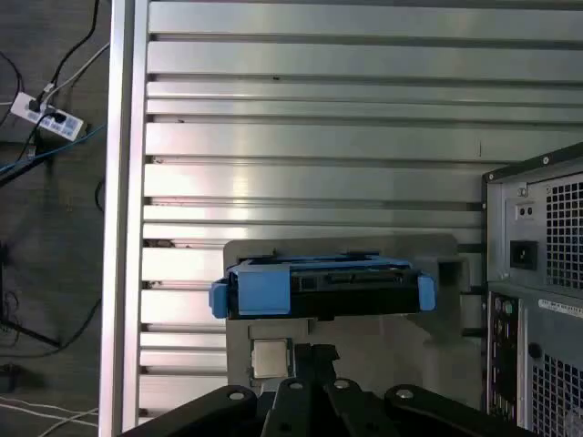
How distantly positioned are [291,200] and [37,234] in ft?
3.836

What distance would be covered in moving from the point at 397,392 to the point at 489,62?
1.171ft

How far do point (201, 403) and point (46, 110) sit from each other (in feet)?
4.479

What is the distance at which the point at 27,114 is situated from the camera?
1156 millimetres

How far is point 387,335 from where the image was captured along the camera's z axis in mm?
331

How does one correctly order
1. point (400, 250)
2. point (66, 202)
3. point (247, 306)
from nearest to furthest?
point (247, 306)
point (400, 250)
point (66, 202)

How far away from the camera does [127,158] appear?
1.146 feet

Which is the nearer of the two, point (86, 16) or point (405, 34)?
point (405, 34)

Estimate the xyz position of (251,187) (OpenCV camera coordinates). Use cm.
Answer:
(-3.6, -3.4, 34.6)

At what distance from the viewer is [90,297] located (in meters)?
1.172

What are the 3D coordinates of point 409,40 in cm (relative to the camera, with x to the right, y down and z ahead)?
(11.7, -17.8, 35.1)

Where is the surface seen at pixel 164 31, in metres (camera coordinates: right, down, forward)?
(-0.122, -0.187, 0.351)

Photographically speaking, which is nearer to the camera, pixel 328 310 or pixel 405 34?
pixel 328 310

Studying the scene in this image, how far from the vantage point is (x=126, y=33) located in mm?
347

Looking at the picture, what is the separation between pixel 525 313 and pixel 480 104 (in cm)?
19.8

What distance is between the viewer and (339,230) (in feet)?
1.126

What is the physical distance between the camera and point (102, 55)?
3.955ft

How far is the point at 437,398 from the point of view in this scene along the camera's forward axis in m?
0.107

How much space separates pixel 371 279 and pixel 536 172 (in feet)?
0.618

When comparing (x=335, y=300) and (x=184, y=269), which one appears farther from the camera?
(x=184, y=269)

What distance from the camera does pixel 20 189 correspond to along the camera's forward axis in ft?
3.855

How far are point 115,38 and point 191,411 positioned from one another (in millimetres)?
367

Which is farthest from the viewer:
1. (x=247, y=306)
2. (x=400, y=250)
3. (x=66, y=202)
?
(x=66, y=202)
